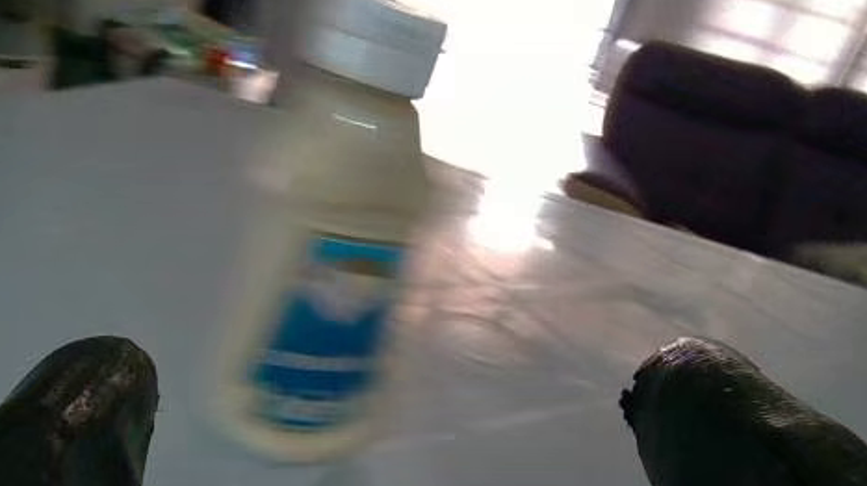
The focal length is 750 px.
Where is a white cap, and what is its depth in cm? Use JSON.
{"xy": [362, 36], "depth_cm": 18.9}
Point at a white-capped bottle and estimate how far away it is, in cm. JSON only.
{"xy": [305, 349], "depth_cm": 22.4}
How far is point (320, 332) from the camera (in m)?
0.22
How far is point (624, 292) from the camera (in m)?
0.48
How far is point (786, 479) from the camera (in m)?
0.07
